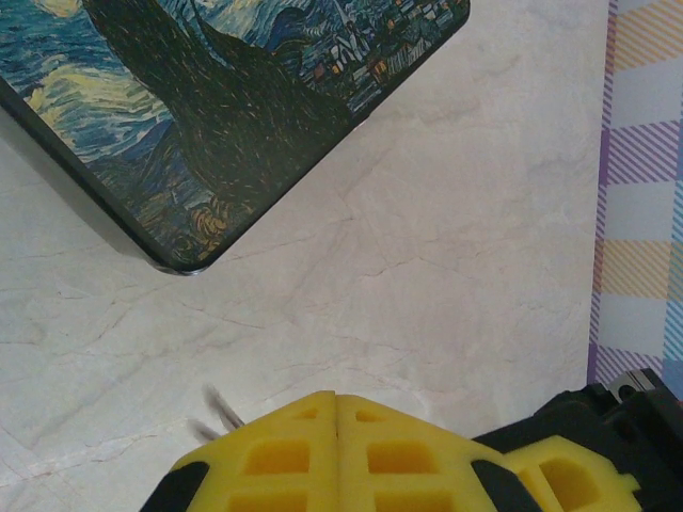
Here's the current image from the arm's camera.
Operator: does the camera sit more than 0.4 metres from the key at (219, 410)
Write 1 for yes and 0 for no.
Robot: 0
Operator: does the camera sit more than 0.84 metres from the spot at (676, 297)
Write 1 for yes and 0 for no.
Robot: 0
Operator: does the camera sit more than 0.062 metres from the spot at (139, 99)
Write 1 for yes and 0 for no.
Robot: 1
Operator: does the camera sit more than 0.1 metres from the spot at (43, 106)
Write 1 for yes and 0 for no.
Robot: 1
